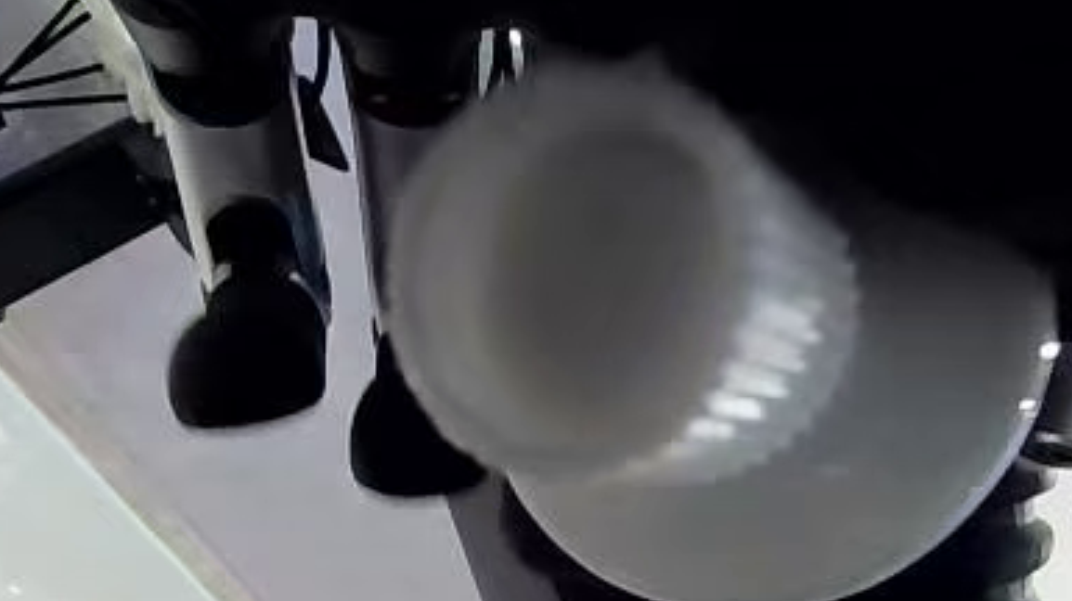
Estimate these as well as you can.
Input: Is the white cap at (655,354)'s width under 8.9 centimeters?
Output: Yes.
